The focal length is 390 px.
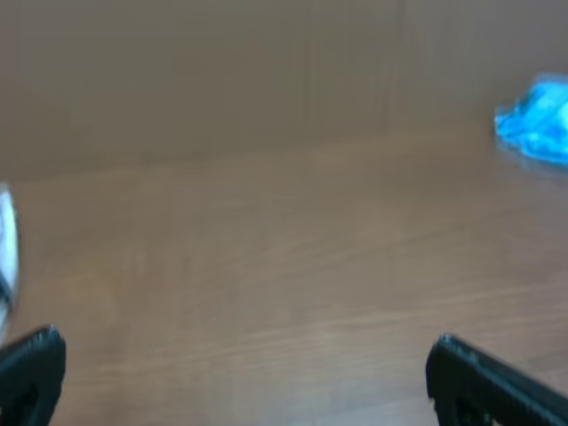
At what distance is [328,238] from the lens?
1.457 ft

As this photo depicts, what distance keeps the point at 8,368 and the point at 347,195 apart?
477mm

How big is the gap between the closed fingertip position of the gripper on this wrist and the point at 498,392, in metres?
0.05

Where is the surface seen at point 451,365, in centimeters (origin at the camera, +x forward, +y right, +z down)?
(8.8, 3.7, 3.4)

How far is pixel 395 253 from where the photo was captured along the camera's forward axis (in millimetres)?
421

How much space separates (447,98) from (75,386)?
69.1 centimetres

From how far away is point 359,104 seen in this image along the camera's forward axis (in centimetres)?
65.3

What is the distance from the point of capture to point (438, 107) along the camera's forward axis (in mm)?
697

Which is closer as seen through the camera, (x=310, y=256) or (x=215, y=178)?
(x=310, y=256)

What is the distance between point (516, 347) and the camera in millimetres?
324

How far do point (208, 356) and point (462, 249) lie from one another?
11.41 inches

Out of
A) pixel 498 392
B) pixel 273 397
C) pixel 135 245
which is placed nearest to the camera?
pixel 498 392

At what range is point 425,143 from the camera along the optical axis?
0.66 metres

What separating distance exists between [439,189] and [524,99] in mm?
296

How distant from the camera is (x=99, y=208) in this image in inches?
19.48

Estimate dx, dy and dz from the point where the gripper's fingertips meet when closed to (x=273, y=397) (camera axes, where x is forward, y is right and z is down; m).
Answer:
(0.188, 0.002, 0.102)

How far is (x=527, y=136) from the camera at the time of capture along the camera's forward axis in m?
0.64

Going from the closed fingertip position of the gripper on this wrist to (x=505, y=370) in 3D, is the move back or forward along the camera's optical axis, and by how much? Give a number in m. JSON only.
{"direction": "back", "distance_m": 0.019}

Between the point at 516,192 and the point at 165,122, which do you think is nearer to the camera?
the point at 516,192

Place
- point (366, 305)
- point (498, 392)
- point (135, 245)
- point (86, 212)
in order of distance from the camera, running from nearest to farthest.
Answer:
point (498, 392)
point (366, 305)
point (135, 245)
point (86, 212)

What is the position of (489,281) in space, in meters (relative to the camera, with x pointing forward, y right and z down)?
(0.388, 0.197, 0.066)

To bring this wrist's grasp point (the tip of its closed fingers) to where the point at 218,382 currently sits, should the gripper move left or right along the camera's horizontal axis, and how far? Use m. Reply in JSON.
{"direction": "left", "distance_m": 0.041}

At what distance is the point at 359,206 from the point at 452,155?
22.1 centimetres

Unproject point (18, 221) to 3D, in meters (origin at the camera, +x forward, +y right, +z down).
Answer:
(0.470, -0.347, 0.012)

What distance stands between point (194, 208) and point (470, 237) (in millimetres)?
328

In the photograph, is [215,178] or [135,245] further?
[215,178]

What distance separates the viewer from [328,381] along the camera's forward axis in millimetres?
294
